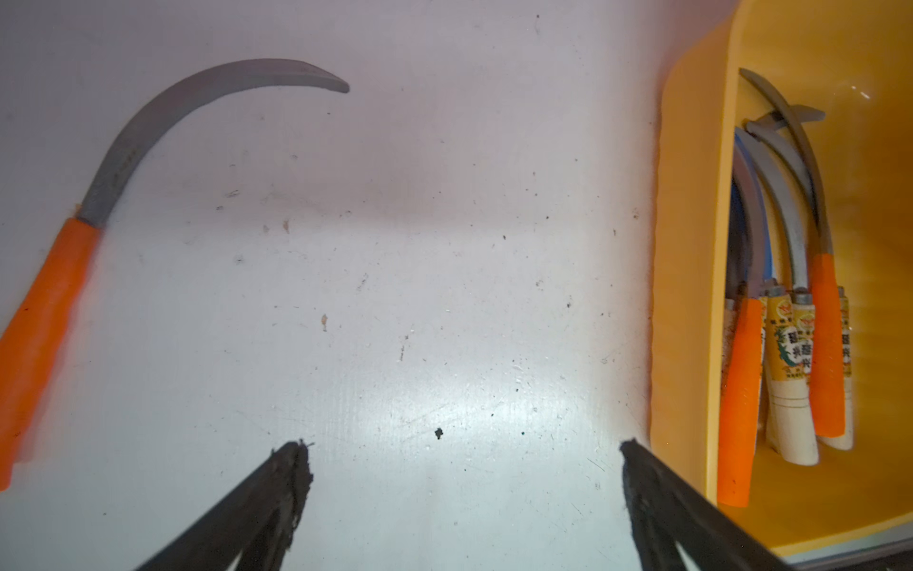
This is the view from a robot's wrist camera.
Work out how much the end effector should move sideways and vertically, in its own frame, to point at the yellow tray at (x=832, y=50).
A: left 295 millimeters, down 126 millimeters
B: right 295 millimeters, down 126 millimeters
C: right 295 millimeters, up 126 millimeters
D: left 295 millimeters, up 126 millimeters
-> C
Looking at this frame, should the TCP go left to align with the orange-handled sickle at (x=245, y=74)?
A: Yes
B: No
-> A
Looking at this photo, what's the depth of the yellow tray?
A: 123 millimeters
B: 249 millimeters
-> B
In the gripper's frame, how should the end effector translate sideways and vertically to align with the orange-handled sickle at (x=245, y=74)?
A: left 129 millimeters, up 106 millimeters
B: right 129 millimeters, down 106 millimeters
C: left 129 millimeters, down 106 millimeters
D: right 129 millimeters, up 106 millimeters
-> A
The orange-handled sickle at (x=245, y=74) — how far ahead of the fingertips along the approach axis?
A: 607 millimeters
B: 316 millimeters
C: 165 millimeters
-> C
